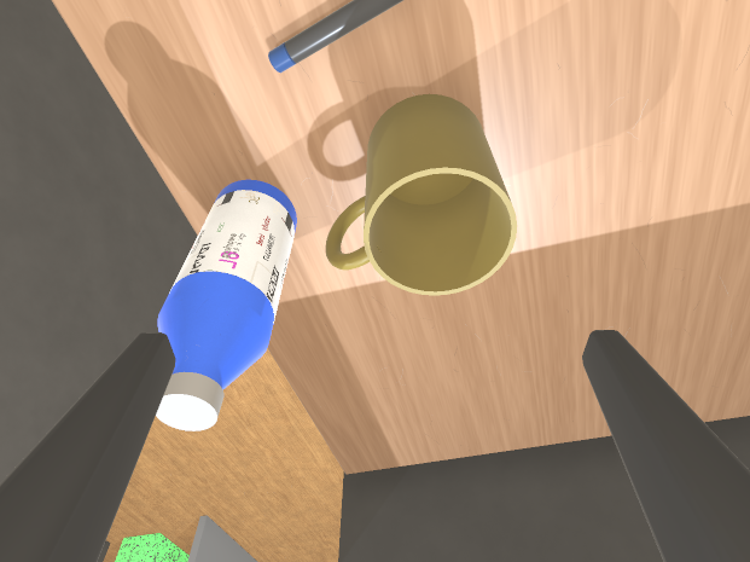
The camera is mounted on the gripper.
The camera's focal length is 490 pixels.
Could you work out how far sideways the hand needs to shift to line up with the bottle? [m] Answer: Left: 0.081 m.
By how much, and which way, is the spot at pixel [643, 87] off to the side of the gripper? [m] Answer: Right: 0.167 m.
My fingers vs the marker: how far apart, left to right? [m] Answer: Left: 0.029 m.
Before grasping the mug, does the gripper need to go left? Answer: No.
sideways move needed to align with the spot at pixel [174, 163]? [m] Answer: Left: 0.142 m.
Say whether the spot at pixel [431, 29] is less than 0.53 m from the pincer tips. Answer: Yes.
